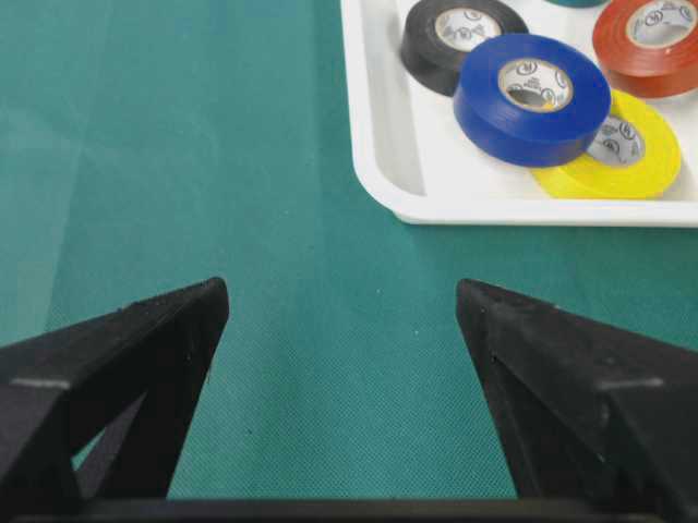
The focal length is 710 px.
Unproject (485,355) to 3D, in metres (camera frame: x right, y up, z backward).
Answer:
(0.028, -0.016, -0.138)

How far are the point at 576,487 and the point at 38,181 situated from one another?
0.982 ft

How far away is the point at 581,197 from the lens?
0.347 meters

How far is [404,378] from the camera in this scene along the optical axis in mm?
299

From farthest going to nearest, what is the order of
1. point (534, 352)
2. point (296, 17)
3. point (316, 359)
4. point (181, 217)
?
point (296, 17) → point (181, 217) → point (316, 359) → point (534, 352)

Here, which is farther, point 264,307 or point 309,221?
point 309,221

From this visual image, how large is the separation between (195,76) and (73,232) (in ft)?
0.383

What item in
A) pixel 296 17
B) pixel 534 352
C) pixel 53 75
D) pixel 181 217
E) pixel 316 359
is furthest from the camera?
pixel 296 17

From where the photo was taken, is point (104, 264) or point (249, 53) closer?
point (104, 264)

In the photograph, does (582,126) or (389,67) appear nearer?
(582,126)

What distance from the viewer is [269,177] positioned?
0.352 m

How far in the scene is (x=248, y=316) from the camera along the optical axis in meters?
0.308

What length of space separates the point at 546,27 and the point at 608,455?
0.401 meters

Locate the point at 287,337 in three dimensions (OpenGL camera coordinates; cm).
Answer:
(-2.5, -2.8, -30.5)

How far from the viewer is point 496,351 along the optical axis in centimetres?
13.1

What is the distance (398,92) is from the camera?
39.2 cm

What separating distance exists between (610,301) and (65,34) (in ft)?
1.058

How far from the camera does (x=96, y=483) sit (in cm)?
11.6

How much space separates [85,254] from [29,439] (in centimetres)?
25.4

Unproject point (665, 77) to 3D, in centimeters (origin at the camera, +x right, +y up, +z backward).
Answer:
(17.1, 10.4, -37.7)

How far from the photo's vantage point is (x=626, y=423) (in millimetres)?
80

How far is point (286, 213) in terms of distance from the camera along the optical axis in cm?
34.1

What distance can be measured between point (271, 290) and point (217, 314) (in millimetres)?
166
